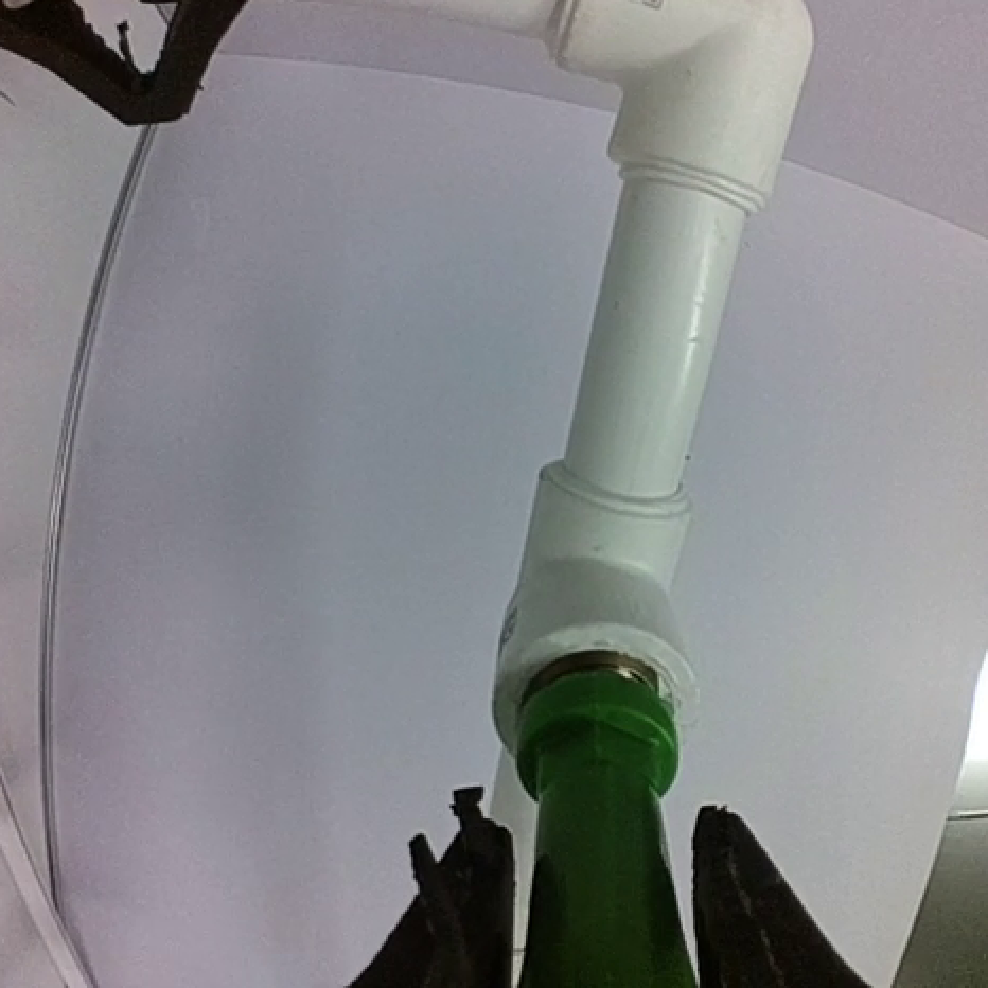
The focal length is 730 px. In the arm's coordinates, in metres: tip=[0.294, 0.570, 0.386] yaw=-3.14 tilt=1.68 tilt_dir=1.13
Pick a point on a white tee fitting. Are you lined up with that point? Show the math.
White tee fitting: pixel (594, 607)
Going straight down, the gripper lands at: (587, 845)
Gap right in the picture ≈ -0.014 m
Gap up in the picture ≈ -0.046 m (as if seen from straight overhead; perspective puts the point's pixel above the landing spot)
Picture right, in the arm's axes = (cos(yaw), sin(yaw)) = (cos(-3.14), sin(-3.14)) = (-1.000, -0.002)
Picture up, in the arm's axes = (-sin(yaw), cos(yaw)) = (0.002, -1.000)
Move = gap right × picture right + gap up × picture up = -0.014 × (-1.000, -0.002) + (-0.046) × (0.002, -1.000) = (0.014, 0.046) m
New position = tip + move = (0.294, 0.570) + (0.014, 0.046) = (0.308, 0.616) m
Distance to move = √(0.014² + 0.046²) = 0.048 m
Lined up (within 0.02 m)? 0.048 ≥ 0.02, so no
